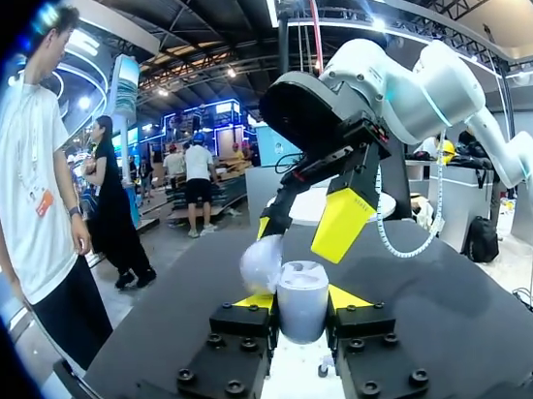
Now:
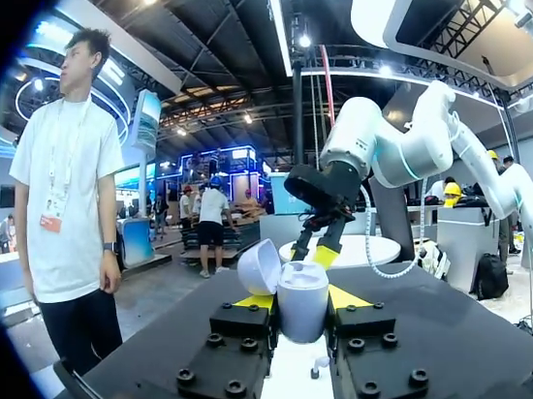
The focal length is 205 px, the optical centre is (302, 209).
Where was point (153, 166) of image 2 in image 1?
[135, 130]
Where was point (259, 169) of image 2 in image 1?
[244, 122]
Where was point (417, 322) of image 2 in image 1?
[429, 295]
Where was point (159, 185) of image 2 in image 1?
[143, 148]
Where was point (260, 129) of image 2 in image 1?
[244, 82]
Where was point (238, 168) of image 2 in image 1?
[223, 123]
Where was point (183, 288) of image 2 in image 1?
[172, 251]
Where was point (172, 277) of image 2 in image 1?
[161, 241]
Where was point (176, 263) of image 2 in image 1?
[164, 226]
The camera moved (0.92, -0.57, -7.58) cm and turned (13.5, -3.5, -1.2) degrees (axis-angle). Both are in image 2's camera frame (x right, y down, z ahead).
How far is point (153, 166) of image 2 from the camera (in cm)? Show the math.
Same point in image 1: (135, 130)
Lens distortion: too large to triangulate
Depth by eye ~ 535.5 cm
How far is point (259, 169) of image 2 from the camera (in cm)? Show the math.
Same point in image 1: (244, 122)
Lens distortion: too large to triangulate
Depth by eye ~ 599.1 cm
